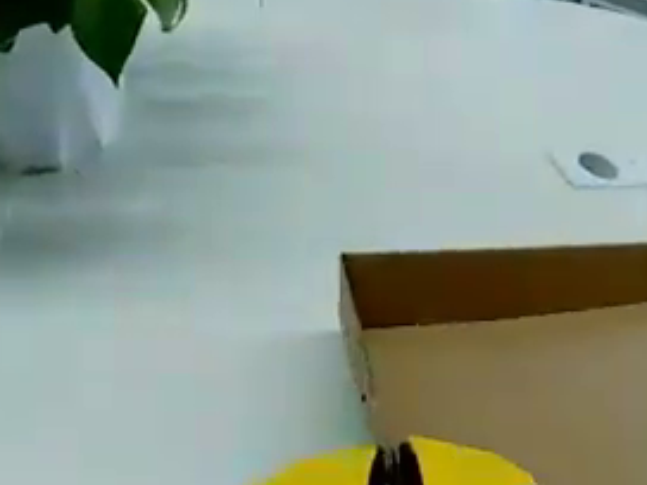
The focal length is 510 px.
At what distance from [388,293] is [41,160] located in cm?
30.2

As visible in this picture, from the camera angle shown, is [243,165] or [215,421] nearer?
[215,421]

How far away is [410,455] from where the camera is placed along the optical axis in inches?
4.00

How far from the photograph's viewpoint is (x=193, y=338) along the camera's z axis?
0.268 metres

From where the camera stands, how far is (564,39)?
26.20 inches

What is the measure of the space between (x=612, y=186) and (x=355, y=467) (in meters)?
0.391

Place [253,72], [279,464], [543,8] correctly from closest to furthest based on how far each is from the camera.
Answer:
1. [279,464]
2. [253,72]
3. [543,8]

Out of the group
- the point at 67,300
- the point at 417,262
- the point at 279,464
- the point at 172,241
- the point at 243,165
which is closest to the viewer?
the point at 279,464

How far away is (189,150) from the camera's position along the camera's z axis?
395 millimetres

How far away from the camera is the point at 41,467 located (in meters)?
0.204

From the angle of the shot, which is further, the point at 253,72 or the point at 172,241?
the point at 253,72

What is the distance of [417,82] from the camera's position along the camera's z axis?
0.502m

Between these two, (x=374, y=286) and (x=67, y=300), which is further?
(x=67, y=300)

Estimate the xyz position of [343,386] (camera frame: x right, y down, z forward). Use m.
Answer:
(0.009, 0.073, 0.250)

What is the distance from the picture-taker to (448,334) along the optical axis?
245 millimetres

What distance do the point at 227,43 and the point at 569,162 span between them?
0.404 metres

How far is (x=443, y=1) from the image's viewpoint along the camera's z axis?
74.4 cm

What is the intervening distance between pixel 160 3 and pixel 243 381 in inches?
9.08

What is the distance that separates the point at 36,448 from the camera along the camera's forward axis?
211 millimetres

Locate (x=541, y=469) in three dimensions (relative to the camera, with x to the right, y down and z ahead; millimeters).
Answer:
(71, 78, 146)

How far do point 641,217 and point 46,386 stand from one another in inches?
17.39

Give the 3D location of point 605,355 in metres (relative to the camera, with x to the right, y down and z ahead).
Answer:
(0.134, 0.057, 0.212)

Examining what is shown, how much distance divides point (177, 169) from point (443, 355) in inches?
9.85
